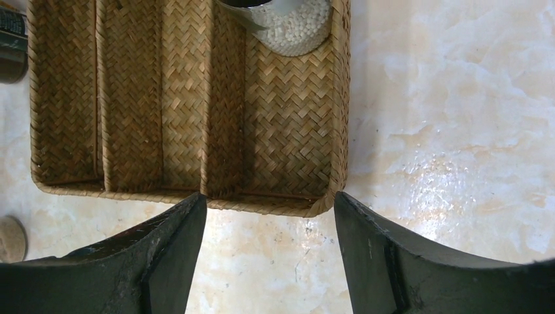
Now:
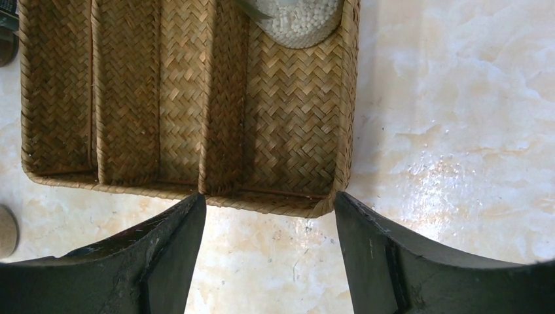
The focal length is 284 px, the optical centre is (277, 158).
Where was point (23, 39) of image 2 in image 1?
[32, 56]
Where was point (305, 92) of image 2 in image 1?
[301, 97]
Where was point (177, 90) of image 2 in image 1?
[178, 99]
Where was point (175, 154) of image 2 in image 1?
[177, 161]
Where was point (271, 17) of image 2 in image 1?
[266, 28]
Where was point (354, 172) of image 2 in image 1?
[351, 173]
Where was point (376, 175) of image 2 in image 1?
[372, 175]
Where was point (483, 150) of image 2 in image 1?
[474, 148]
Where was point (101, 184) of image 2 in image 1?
[107, 191]
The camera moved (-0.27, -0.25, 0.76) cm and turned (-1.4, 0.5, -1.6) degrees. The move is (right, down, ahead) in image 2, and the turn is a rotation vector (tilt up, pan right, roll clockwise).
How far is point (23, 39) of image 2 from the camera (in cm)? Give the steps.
In image 1: (32, 56)
Lens distortion: small
Without the rotation = (32, 56) rotated by (1.4, -0.5, 1.6) degrees = (28, 40)
Shift in x = 28 − 23 = 5 px, too small to triangulate
Depth ≈ 21.8 cm
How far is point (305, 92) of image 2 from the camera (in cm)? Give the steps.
In image 1: (301, 97)
Lens distortion: small
Without the rotation = (301, 97) rotated by (1.4, -0.5, 1.6) degrees = (300, 90)
Shift in x = 300 − 305 = -5 px, too small to triangulate
Depth ≈ 21.4 cm
